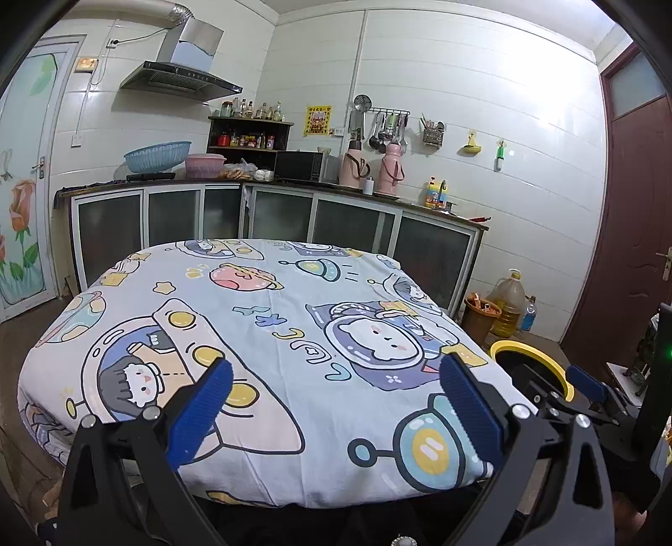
Q: Could you tell me how far apart pixel (327,473) and the cartoon-print cloth at pixel (273,336) really are?
A: From pixel (327,473) to the cartoon-print cloth at pixel (273,336) it is 23 cm.
Q: How do pixel (346,223) and the cartoon-print cloth at pixel (273,336) compare, which is closer to the camera?
A: Checking pixel (346,223) against the cartoon-print cloth at pixel (273,336), the one with less depth is the cartoon-print cloth at pixel (273,336).
Q: please estimate depth for pixel (212,294)
A: Pixel (212,294) is at a depth of 47 cm.
Q: Let me check the distance from pixel (212,294) to pixel (346,223).
A: The distance separating pixel (212,294) and pixel (346,223) is roughly 128 cm.
Q: Camera distance of pixel (327,473)?
A: Pixel (327,473) appears at a camera distance of 20 cm.
Q: What distance is pixel (512,176) from the camera at?
A: The z-distance from the camera to pixel (512,176) is 153 cm.
Q: which is nearer, pixel (365,308) or pixel (367,347)
A: Between pixel (365,308) and pixel (367,347), the lens is nearest to pixel (367,347).
Q: If I'm looking through this camera, how far away is pixel (494,179)?
A: In camera coordinates, pixel (494,179) has a depth of 160 cm.
